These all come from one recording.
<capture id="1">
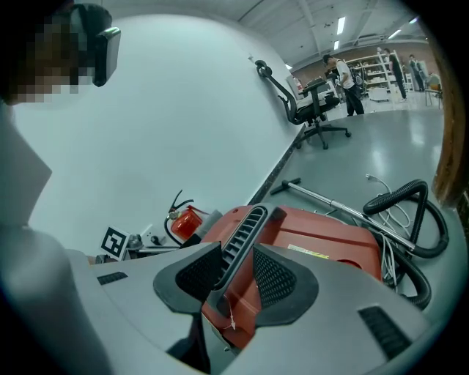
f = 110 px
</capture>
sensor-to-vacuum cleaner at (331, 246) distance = 8.8 cm
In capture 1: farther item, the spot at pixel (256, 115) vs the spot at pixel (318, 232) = the spot at pixel (256, 115)
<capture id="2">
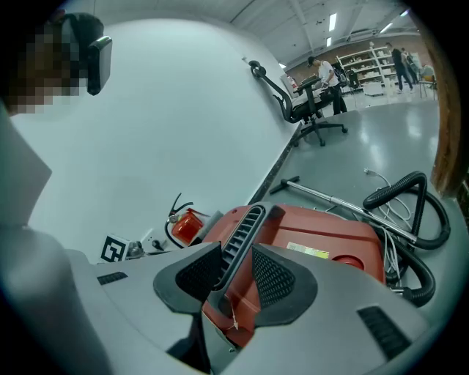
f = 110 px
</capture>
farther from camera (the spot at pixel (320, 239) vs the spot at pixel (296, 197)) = the spot at pixel (296, 197)
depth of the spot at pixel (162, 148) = 46.2 cm
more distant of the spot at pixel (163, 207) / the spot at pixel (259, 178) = the spot at pixel (259, 178)
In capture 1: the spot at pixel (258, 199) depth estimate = 84.3 cm
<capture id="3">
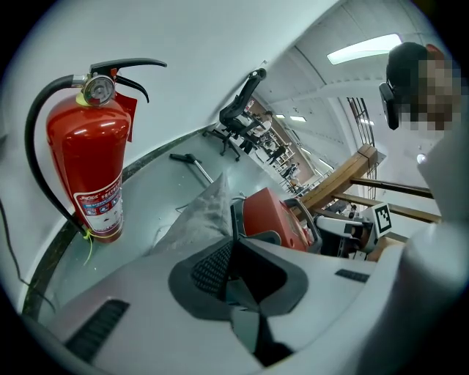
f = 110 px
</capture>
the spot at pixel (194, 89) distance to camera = 42.6 cm
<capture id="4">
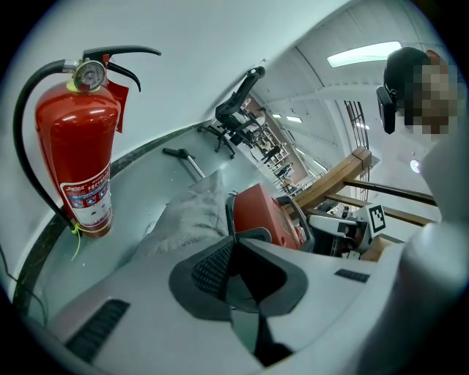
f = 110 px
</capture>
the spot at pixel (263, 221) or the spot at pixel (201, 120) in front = the spot at pixel (263, 221)
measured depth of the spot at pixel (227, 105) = 116.6 cm
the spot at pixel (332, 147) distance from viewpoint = 308.5 cm
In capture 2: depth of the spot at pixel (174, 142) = 50.0 cm
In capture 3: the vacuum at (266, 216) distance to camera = 17.1 cm
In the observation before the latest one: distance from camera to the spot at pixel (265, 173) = 264.5 cm
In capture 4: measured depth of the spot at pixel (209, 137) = 153.1 cm
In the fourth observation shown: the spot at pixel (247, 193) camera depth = 21.4 cm
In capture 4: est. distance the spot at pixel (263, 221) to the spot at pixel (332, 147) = 480.7 cm
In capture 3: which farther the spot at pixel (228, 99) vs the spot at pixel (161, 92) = the spot at pixel (228, 99)
